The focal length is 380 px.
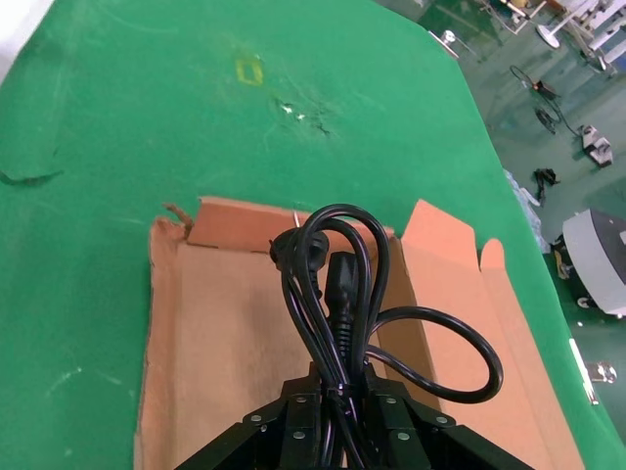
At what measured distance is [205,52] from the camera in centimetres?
42.2

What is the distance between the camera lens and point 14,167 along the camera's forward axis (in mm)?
251

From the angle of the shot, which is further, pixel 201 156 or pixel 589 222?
pixel 589 222

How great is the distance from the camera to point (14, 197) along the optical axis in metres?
0.252

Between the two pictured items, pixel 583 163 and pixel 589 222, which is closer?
pixel 589 222

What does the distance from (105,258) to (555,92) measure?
4312 mm

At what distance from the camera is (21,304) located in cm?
23.4

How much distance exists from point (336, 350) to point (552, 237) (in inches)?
98.34

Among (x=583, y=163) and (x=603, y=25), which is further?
(x=603, y=25)

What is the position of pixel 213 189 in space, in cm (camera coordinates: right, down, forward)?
(-9.1, -4.3, 34.4)

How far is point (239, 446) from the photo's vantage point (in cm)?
9.4

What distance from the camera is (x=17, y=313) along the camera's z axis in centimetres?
23.1

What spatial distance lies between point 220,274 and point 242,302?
28 mm

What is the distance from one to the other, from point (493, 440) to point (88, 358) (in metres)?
0.319

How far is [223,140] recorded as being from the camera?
0.376 metres

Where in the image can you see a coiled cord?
(332,294)

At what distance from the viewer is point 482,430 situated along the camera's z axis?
31.6 cm

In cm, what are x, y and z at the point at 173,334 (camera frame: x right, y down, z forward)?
(-9.7, 6.7, 26.2)
